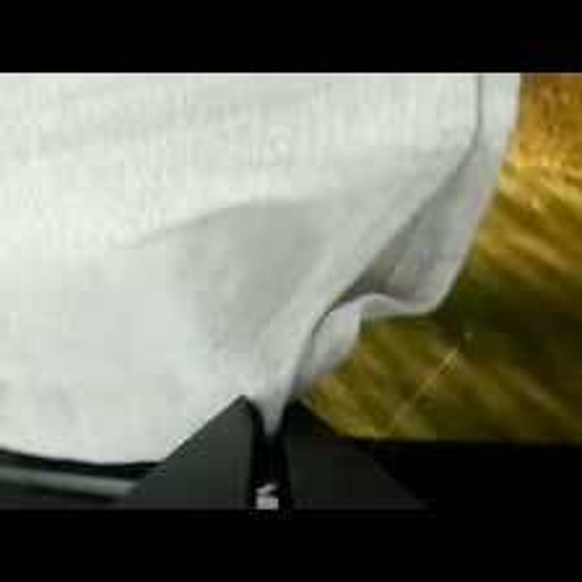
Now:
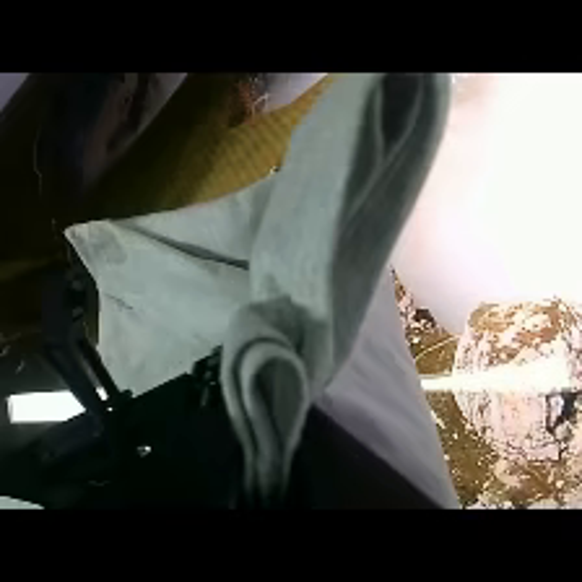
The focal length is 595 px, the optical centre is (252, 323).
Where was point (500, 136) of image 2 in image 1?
out of view
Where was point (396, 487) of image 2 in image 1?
on the gripper
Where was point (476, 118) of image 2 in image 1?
out of view
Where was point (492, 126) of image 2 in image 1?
out of view
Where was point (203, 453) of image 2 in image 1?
on the gripper
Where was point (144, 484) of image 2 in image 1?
on the gripper
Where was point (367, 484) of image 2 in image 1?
on the gripper
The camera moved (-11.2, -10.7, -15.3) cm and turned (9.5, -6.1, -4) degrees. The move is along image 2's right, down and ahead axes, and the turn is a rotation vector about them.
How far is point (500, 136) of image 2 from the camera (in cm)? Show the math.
Same point in image 1: out of view, so can't triangulate
Estimated depth ~ 38.2 cm
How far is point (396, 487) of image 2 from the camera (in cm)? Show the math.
Same point in image 1: it moves with the camera, so can't triangulate
Estimated depth ~ 10.7 cm
